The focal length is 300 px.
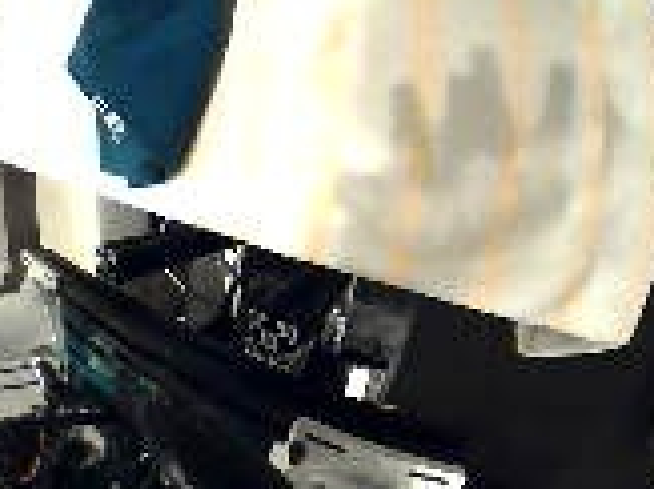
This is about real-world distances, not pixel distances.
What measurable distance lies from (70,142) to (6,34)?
24.16 inches

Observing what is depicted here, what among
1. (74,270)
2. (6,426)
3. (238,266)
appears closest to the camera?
(6,426)

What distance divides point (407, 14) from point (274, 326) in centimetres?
26.4

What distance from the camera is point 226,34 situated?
0.224 meters

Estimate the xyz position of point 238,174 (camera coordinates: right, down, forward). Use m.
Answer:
(-0.074, -0.061, 0.251)

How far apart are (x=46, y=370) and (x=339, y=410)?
42.2 centimetres

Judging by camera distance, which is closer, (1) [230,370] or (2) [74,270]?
(1) [230,370]

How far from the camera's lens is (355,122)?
0.214 metres

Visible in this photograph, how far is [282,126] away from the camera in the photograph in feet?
0.755

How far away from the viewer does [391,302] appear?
0.579 m

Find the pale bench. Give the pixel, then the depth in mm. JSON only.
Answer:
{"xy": [471, 134], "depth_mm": 194}

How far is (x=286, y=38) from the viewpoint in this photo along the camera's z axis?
21.3 cm

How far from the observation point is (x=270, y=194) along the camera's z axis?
246 millimetres

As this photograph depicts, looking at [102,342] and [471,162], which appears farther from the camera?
[102,342]

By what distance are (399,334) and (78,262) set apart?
1092mm

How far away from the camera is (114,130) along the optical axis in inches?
9.48

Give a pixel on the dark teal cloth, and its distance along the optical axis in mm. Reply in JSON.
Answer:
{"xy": [158, 14], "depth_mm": 172}

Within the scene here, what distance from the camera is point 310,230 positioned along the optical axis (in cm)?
24.2

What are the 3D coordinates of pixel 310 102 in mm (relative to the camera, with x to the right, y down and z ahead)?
(-8, -108, 220)
